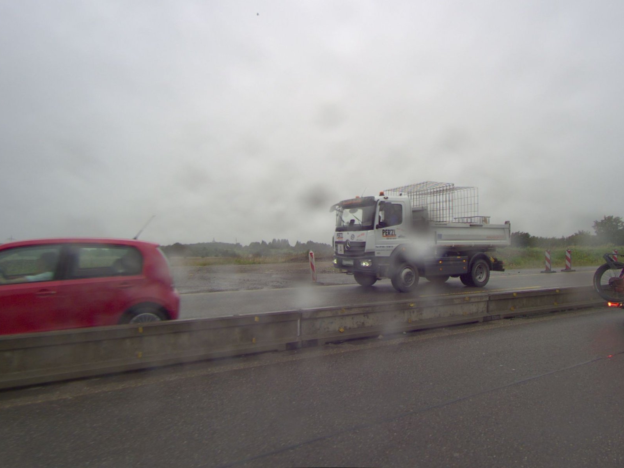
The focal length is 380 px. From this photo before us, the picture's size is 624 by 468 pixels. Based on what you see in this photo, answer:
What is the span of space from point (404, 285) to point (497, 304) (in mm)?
4617

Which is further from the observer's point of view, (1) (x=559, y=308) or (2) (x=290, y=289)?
(2) (x=290, y=289)

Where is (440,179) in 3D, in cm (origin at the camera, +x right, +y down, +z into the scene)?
(420, -171, 1226)

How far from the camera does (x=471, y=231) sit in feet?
41.6

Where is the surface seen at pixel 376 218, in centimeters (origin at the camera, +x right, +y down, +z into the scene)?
(202, -46, 1185)

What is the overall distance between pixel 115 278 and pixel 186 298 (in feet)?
3.00

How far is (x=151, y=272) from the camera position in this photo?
17.6 ft

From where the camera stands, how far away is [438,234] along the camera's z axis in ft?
40.5

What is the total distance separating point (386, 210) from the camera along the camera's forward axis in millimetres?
11818

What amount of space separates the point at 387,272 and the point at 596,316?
7.29 m

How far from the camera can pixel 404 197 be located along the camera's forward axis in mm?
11739

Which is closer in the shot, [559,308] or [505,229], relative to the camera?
[559,308]

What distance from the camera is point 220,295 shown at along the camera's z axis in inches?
225

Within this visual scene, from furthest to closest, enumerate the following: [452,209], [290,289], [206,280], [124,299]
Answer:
1. [452,209]
2. [290,289]
3. [206,280]
4. [124,299]

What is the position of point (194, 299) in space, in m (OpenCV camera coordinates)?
(-1.64, 0.89, 5.51)

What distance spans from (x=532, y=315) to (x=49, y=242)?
7409 millimetres

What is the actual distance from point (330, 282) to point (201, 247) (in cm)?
835

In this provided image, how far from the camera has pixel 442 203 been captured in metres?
12.2

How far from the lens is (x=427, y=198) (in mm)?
12070

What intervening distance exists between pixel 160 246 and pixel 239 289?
1242 mm

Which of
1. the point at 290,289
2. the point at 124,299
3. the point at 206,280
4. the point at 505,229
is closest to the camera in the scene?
the point at 124,299

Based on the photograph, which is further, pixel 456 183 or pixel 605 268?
pixel 456 183

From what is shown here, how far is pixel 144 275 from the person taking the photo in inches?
208
